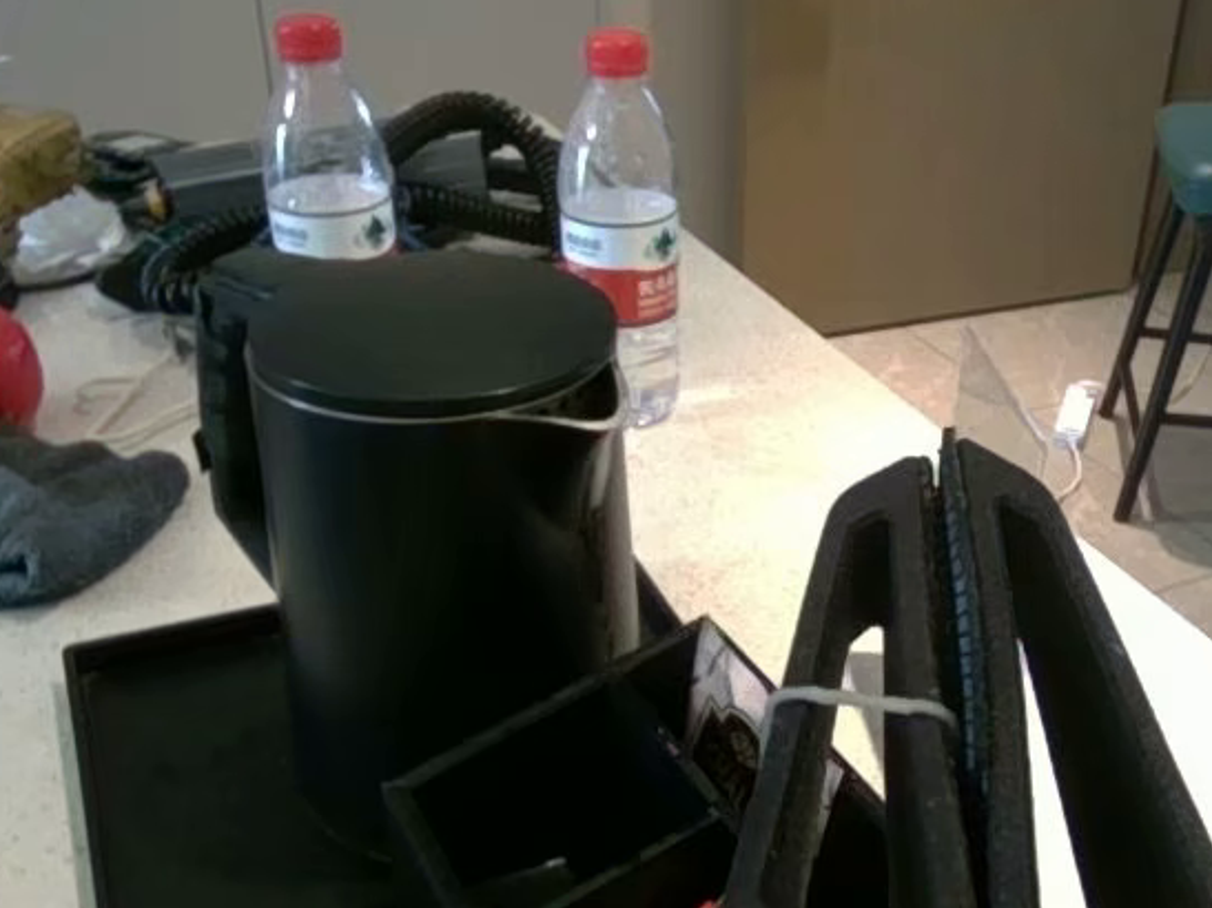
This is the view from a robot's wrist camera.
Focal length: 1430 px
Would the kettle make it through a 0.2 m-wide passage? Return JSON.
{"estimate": true}

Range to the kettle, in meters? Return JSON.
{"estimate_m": 0.430}

